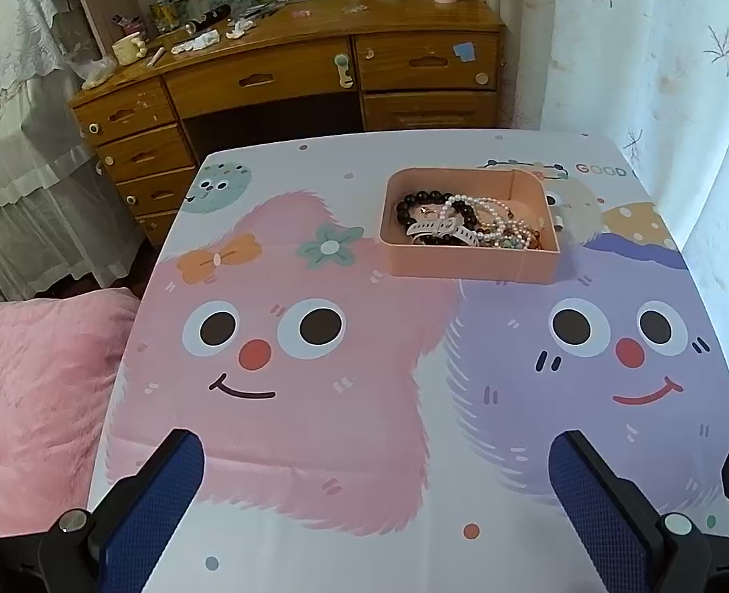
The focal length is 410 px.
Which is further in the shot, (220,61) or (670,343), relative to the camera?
(220,61)

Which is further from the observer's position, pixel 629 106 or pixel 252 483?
pixel 629 106

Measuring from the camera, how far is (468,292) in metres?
0.404

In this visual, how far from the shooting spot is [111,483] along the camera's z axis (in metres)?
0.322

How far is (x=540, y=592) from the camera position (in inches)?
9.16

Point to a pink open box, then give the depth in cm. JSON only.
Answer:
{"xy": [472, 260], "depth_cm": 39.0}

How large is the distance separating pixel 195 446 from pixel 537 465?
285 mm

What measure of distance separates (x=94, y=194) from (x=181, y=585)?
1.311m

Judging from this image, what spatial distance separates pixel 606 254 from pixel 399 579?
15.56 inches

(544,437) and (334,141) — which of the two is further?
(334,141)

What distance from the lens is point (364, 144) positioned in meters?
0.584

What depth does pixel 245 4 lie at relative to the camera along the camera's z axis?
3.732 ft

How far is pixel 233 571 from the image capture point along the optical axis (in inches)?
10.63

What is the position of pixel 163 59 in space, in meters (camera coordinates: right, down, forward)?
(-0.535, -0.637, 0.874)

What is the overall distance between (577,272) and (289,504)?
36.5cm

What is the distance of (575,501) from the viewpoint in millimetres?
88

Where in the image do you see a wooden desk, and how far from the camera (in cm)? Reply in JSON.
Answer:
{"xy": [307, 64], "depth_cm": 86.0}

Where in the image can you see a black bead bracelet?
[428,198]

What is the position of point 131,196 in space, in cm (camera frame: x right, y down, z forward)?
(-76.7, -33.6, 118.2)

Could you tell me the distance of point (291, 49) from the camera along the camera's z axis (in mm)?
829
